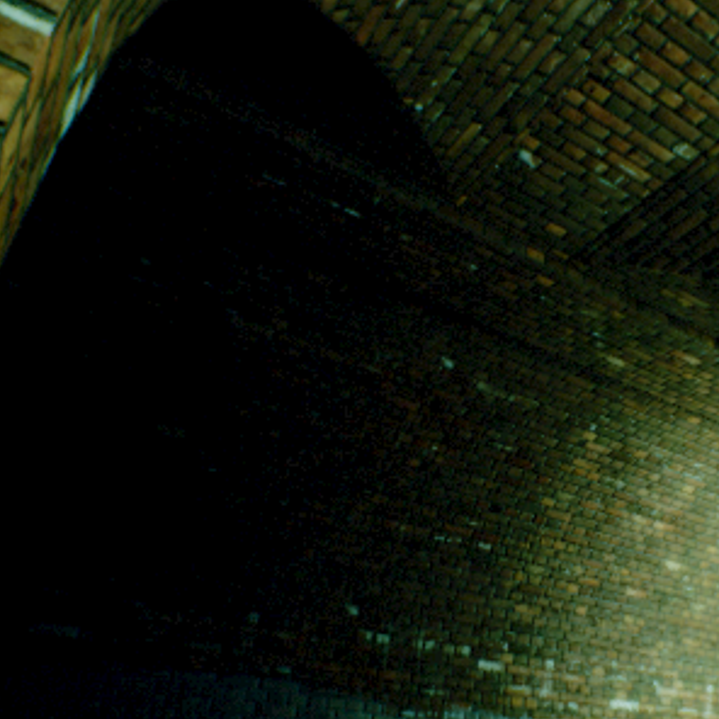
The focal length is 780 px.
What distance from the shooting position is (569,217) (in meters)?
4.66

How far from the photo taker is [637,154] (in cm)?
416

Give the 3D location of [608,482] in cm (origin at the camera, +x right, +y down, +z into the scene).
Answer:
(234, 114, 687)

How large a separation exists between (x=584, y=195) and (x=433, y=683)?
4.12m

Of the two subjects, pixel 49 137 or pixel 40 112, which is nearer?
pixel 40 112

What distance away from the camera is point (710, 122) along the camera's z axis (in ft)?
12.8

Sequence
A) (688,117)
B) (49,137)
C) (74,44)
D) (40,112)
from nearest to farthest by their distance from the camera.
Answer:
(40,112) < (74,44) < (49,137) < (688,117)

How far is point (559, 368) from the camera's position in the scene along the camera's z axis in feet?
19.9

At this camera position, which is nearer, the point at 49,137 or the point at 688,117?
the point at 49,137

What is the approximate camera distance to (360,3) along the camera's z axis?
3.06 m

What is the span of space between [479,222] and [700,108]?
142cm

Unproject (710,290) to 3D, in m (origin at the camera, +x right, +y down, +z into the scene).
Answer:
(2.27, -0.44, 4.76)

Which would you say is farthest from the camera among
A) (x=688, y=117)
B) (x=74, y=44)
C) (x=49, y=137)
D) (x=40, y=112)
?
(x=688, y=117)

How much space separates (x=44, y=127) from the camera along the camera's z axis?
1.41m

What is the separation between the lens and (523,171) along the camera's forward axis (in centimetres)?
442

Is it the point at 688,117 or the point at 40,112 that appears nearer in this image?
the point at 40,112

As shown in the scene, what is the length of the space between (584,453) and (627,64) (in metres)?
3.75

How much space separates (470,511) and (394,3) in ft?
14.5

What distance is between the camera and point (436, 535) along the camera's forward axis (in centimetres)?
654

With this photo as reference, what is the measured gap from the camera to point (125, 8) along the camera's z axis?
174cm

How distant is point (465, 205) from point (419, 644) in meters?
3.66

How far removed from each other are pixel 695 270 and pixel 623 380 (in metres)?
1.52

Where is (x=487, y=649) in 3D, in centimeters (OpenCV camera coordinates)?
(115, 259, 654)
